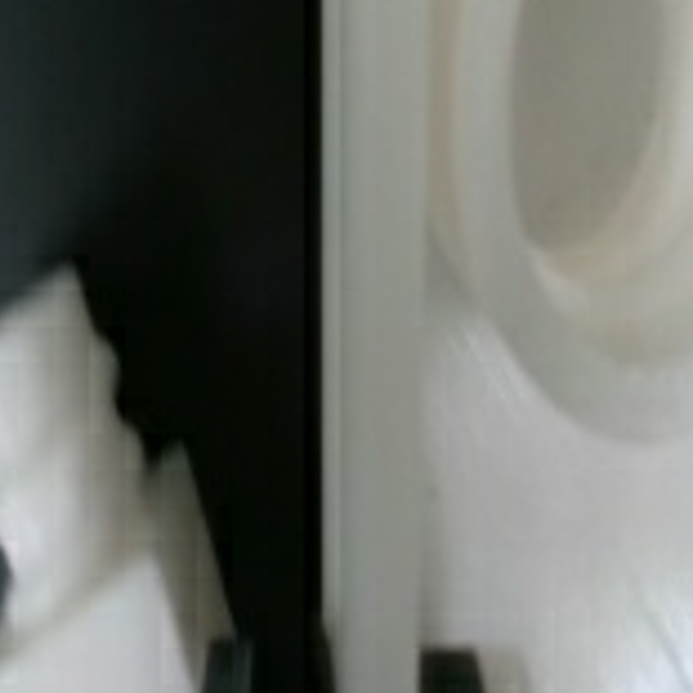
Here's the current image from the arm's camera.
What's the distance from my viewpoint to pixel column 29, row 158? Use a full sentence. Answer: Pixel column 29, row 158 is at a depth of 12.7cm.
Checking: how far is pixel column 29, row 158 from pixel column 69, row 494? Use a full sentence. Answer: Going straight from pixel column 29, row 158 to pixel column 69, row 494 covers 3.6cm.
how far is it pixel column 516, row 449 to pixel column 194, row 203
Use a full sentence. Answer: The estimated distance from pixel column 194, row 203 to pixel column 516, row 449 is 6.5cm.
Depth of pixel column 69, row 494 from the viewer? Use a full sentence. Answer: Relative to the camera, pixel column 69, row 494 sits at a depth of 12.0cm.
Pixel column 502, row 614 — depth? Use a full sentence. Answer: Looking through the camera, pixel column 502, row 614 is about 13.5cm away.
Judge whether pixel column 194, row 203 lies more than 7cm away from the camera. Answer: Yes
Please tell me the depth of pixel column 105, row 547 as seen from the camera. Use a full sentence. Answer: Pixel column 105, row 547 sits 12.0cm from the camera.
